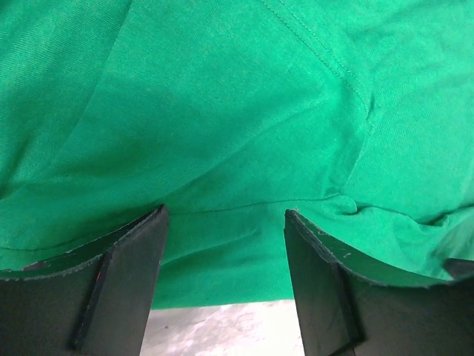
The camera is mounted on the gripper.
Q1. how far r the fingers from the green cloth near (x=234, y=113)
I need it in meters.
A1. 0.054 m

